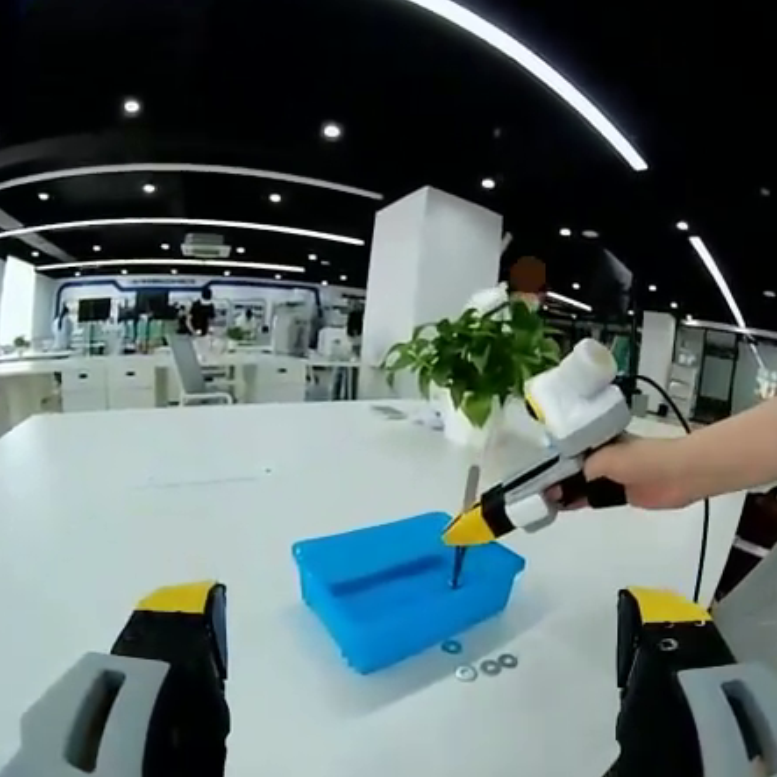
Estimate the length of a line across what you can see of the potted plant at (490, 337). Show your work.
Physical span ≈ 26.4 cm
Edges: (442, 389), (523, 302)
Apparent span = √((523 − 442)² + (389 − 302)²) = 119 px
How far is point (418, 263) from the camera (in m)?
3.071
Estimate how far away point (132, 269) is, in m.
3.959
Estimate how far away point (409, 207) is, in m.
3.164
